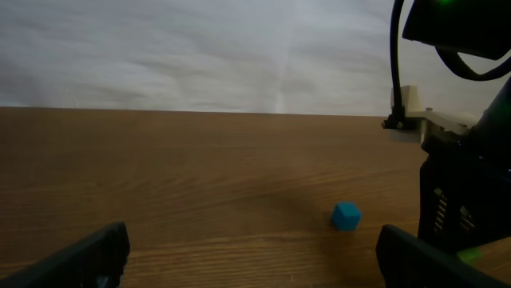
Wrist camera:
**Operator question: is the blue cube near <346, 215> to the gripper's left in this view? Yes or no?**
No

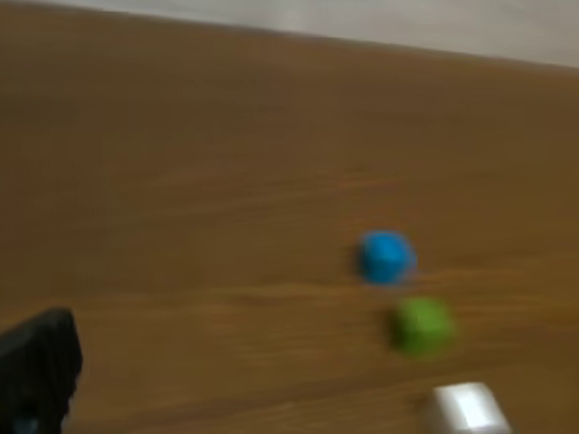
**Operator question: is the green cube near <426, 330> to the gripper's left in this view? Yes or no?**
No

